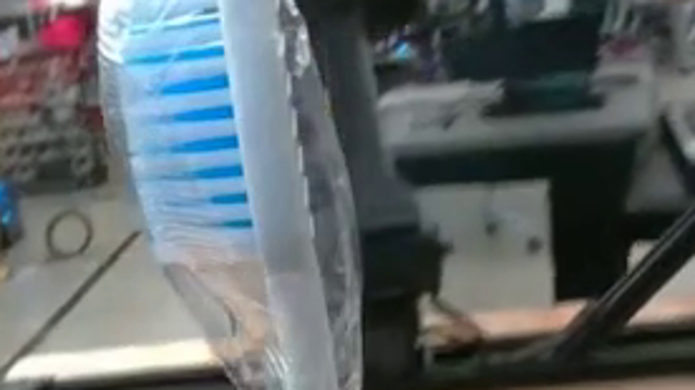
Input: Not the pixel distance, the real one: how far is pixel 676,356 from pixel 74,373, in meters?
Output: Somewhere around 0.537 meters.
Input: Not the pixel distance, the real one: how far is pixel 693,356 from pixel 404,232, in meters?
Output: Somewhere around 0.284 meters.
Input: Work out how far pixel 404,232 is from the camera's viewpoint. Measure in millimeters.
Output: I'd say 624 millimeters.
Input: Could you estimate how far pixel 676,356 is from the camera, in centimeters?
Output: The depth is 71.8 centimeters.
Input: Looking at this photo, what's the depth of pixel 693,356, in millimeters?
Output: 716 millimeters or so.
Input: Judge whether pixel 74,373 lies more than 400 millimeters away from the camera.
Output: Yes.
